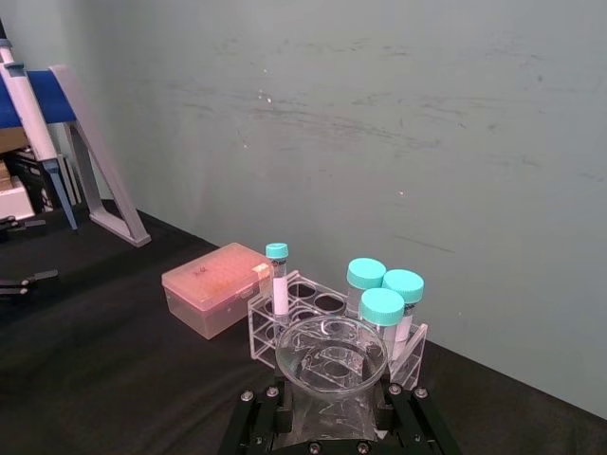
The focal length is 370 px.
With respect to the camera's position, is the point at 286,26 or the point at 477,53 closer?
the point at 477,53

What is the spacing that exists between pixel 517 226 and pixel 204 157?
763 mm

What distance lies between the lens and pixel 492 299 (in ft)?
2.148

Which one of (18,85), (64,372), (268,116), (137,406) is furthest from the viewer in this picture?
(268,116)

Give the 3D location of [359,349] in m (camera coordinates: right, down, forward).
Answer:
(0.023, 0.048, 0.149)

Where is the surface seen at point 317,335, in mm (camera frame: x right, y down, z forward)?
(6, 44, 153)

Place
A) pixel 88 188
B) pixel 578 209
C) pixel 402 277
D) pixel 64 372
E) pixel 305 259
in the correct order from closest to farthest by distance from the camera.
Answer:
pixel 402 277, pixel 64 372, pixel 578 209, pixel 88 188, pixel 305 259

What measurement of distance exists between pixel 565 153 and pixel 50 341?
2.297ft

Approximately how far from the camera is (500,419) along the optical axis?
0.334 m

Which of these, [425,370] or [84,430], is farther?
[425,370]

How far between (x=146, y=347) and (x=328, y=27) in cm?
59.4

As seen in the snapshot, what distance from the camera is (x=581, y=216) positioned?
1.743ft

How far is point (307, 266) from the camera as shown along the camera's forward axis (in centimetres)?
91.6

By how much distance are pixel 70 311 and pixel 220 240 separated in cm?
64.3

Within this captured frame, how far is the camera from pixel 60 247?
60.7cm

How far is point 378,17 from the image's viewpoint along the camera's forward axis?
0.605 m

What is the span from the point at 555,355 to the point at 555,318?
0.074 meters

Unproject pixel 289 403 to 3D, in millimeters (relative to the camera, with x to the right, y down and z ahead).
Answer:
(-5, 63, 133)

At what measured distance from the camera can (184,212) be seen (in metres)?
1.171

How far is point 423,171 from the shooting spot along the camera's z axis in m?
0.650

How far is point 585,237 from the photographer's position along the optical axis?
538mm

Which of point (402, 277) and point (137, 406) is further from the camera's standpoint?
point (137, 406)

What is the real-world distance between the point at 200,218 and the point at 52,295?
0.647 metres
